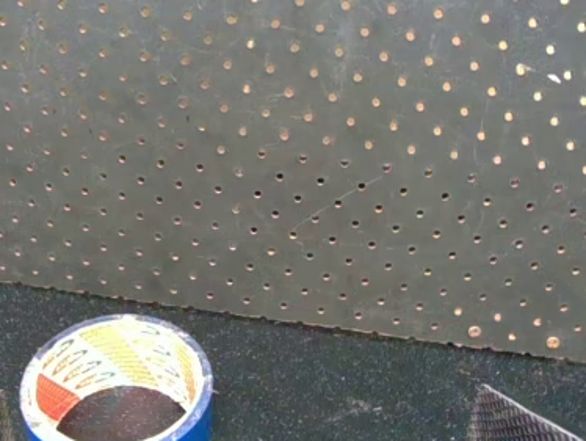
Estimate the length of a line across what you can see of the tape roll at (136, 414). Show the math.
Physical size ≈ 8.4 cm
Endpoints: (24, 416), (210, 413)
Size in pixels = √((210 - 24)² + (416 - 413)²) = 186 px
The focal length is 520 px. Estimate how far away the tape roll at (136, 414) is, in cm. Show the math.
Depth = focal length · physical size / size in pixels = 520 · 8.4 / 186 = 23.5 cm
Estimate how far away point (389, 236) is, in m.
0.327
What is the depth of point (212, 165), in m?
0.327
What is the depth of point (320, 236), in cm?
33.4
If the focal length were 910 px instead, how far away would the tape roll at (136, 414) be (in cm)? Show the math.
Depth = focal length · physical size / size in pixels = 910 · 8.4 / 186 = 41.1 cm
